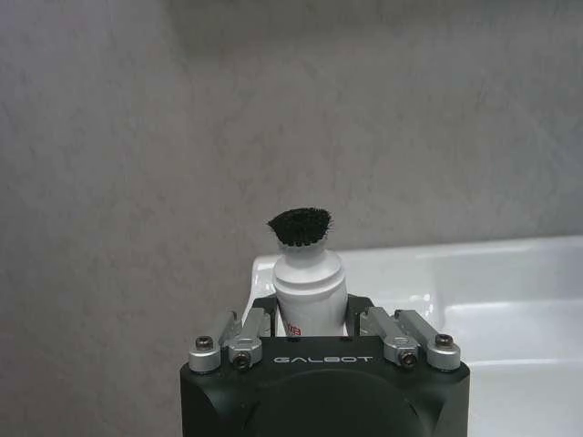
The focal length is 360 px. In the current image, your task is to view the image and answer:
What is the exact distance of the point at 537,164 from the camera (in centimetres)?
38.4

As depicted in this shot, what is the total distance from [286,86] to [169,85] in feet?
0.431

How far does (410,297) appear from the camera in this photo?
396 millimetres

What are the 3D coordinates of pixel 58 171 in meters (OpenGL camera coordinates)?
(-0.294, 0.064, -0.447)

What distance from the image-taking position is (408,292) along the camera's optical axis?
1.306ft

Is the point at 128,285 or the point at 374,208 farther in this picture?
the point at 128,285

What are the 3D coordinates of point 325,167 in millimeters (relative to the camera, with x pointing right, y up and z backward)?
(38, 63, -409)

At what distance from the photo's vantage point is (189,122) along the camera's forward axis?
40.9cm

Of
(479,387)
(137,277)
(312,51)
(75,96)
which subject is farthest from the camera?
(137,277)

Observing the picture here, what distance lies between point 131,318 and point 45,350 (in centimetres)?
16.6

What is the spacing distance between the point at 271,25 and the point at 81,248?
1.224 ft

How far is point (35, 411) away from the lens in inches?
23.16

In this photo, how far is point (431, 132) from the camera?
0.385 metres

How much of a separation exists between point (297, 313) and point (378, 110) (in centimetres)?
27.0

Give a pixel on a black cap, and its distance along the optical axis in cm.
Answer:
[302,227], 18.6 cm

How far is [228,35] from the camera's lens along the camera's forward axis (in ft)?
1.233

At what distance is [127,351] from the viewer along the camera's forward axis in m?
0.528

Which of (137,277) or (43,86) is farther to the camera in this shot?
(137,277)
